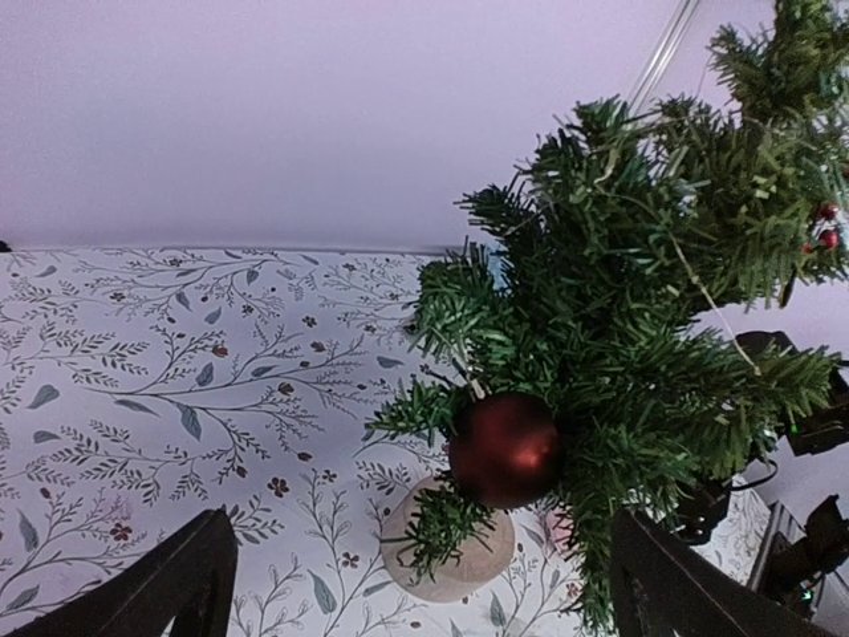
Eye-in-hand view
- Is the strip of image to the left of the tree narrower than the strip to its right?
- no
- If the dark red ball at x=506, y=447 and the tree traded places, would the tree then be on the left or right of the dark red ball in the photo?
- left
